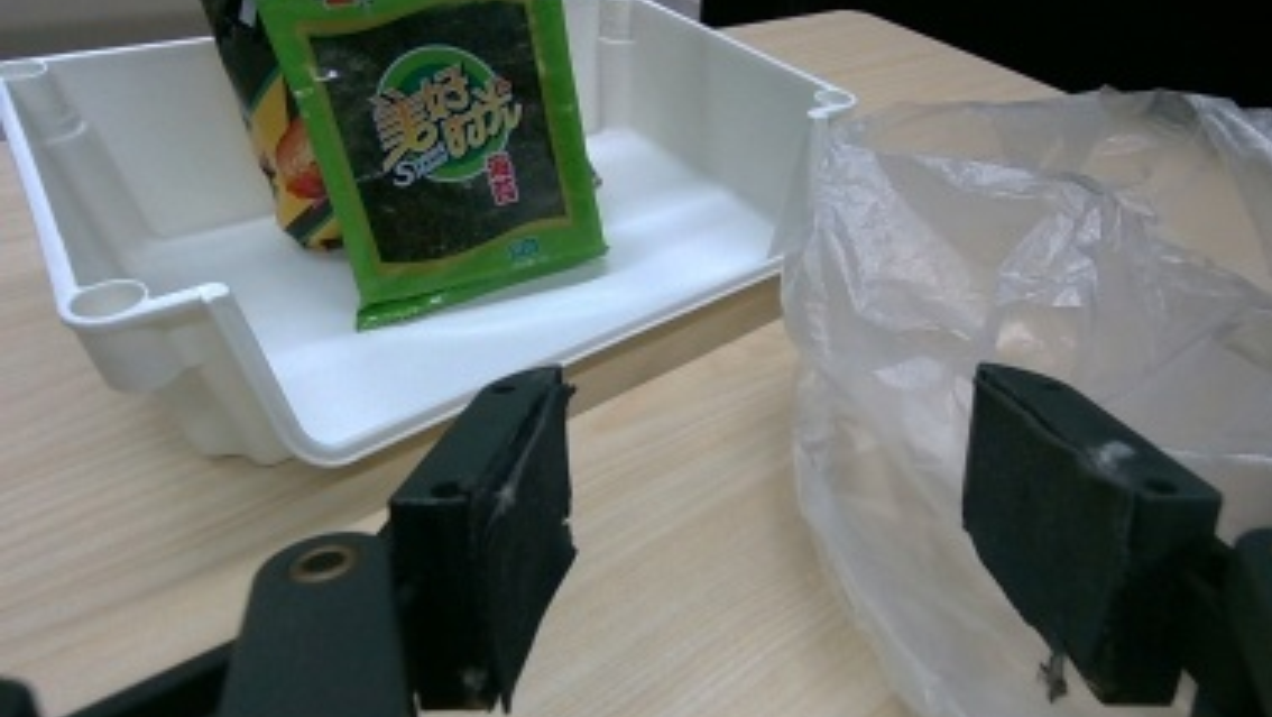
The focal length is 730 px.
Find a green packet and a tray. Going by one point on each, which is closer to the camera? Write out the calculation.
Green packet: at (418, 42), depth ≈ 27.1 cm
Tray: at (206, 311), depth ≈ 18.9 cm
Comparison: 18.9 < 27.1
Closer to the camera: tray
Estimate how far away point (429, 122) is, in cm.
28.4
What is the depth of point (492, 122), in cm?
29.5
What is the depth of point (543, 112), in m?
0.303
